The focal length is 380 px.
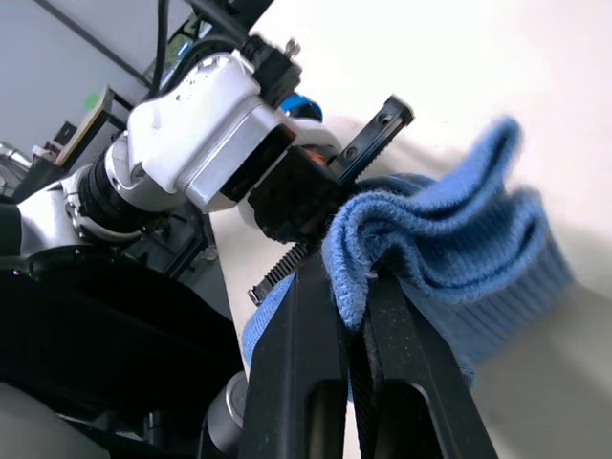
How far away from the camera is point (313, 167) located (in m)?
0.139

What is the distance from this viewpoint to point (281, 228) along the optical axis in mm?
145

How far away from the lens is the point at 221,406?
375 mm

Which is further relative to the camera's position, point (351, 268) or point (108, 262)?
point (108, 262)

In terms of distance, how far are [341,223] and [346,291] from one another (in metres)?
0.016

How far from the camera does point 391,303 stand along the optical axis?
0.225ft

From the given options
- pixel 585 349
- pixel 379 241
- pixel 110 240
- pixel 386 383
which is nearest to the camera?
pixel 386 383

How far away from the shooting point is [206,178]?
0.440ft

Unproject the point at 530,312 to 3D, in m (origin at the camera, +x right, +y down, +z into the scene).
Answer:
(0.069, 0.026, 0.114)

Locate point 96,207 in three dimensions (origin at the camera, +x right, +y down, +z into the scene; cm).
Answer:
(-14.6, -1.6, 26.2)

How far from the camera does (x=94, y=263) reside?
29.0 centimetres

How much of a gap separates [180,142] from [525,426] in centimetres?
14.6

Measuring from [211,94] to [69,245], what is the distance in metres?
0.214

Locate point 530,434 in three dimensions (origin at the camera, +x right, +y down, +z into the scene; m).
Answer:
(0.069, 0.063, 0.114)

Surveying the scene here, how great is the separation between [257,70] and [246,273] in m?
0.158

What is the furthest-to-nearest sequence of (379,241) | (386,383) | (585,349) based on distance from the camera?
(585,349), (379,241), (386,383)

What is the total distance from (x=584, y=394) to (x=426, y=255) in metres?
0.072

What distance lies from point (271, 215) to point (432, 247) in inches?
2.80

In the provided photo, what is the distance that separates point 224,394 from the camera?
37.8 cm

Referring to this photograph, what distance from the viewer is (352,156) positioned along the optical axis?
0.146 meters

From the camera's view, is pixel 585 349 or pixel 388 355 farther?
pixel 585 349

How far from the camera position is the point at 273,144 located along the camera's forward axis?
13.8cm
